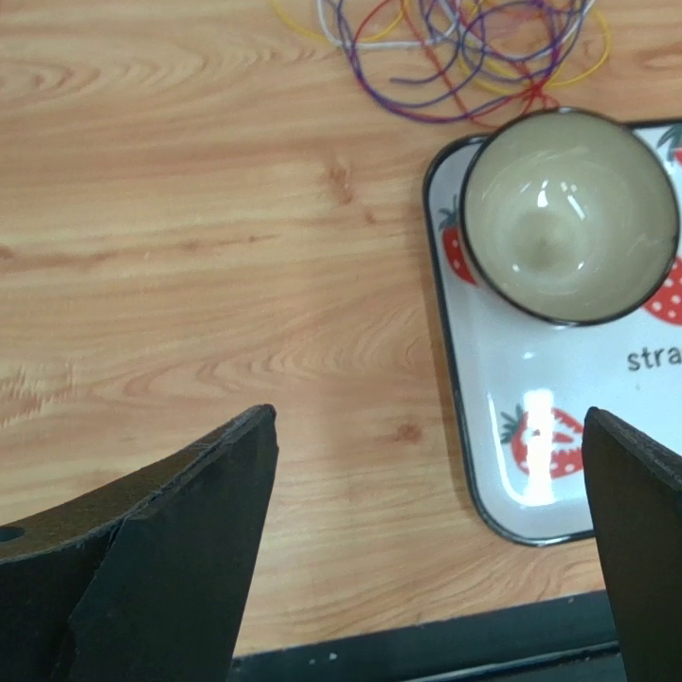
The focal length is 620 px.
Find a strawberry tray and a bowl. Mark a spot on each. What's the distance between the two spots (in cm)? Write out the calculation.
Strawberry tray: pixel (662, 366), depth ≈ 41.4 cm
Bowl: pixel (569, 224), depth ≈ 40.5 cm
Offset in the image plane ≈ 11.4 cm
Depth offset = 41.4 - 40.5 = 0.9 cm
Distance = √(offset in the image plane² + depth offset²) = √(11.4² + 0.9²) = 11.4 cm
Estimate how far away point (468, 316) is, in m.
0.40
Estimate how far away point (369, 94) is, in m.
0.42
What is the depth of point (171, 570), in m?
0.09
